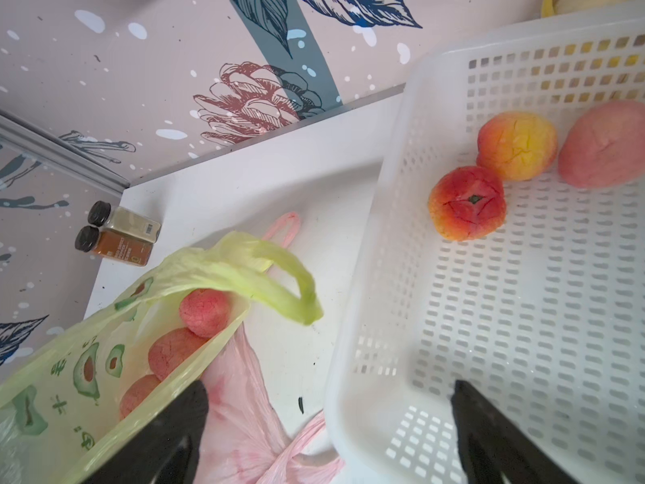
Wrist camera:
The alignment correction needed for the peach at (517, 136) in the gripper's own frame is 16.9 cm right and 5.6 cm up.
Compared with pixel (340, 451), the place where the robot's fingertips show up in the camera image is higher.
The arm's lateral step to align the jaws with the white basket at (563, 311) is 20.8 cm right.
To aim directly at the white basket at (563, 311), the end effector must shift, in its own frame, down.
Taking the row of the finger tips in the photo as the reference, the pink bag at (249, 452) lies below it.
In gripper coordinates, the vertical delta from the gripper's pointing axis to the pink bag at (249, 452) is 27.2 cm down.
